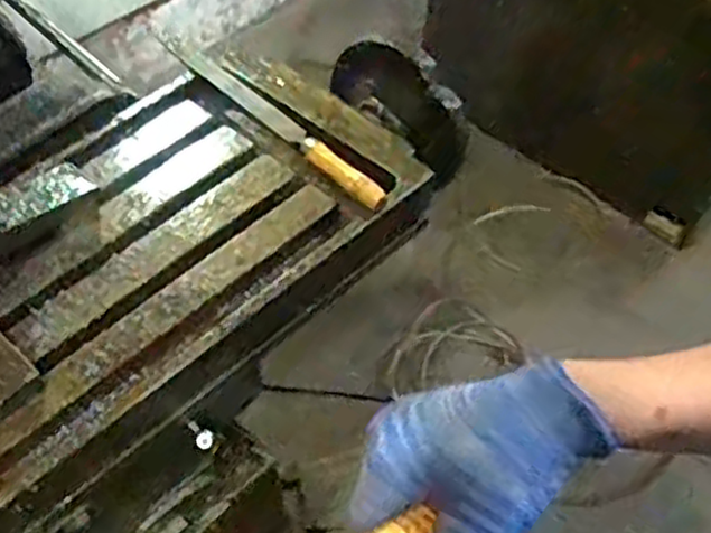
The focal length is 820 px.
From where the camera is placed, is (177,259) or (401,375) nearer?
(177,259)

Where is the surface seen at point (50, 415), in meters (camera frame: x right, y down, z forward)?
(-0.201, 0.098, 0.513)

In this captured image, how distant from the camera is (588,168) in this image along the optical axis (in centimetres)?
192.0

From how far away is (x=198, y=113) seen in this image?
2.332ft

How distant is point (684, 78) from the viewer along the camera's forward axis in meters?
1.704

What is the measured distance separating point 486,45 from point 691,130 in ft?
1.471

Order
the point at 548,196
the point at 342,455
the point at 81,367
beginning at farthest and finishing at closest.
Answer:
1. the point at 548,196
2. the point at 342,455
3. the point at 81,367

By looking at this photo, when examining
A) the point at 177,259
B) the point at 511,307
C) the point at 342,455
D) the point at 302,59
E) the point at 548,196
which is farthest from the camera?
the point at 302,59

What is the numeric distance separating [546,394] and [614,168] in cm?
161.9

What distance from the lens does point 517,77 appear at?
1.882 meters

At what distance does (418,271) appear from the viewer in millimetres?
1710

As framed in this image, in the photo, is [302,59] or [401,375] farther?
[302,59]

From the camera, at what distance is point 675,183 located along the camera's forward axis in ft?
6.120

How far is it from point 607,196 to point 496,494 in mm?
1691

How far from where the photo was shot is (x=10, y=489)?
0.472 metres

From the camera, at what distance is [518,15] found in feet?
5.836

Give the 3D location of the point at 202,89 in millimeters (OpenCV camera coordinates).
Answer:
(-136, -153, 725)

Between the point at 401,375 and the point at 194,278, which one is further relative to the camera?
the point at 401,375

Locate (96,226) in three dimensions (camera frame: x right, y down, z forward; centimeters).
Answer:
(-19.5, -3.0, 60.6)

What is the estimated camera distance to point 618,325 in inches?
63.65

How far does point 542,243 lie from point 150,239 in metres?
1.230

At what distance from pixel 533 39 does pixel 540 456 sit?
5.117 feet

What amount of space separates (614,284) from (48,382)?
133.7 cm
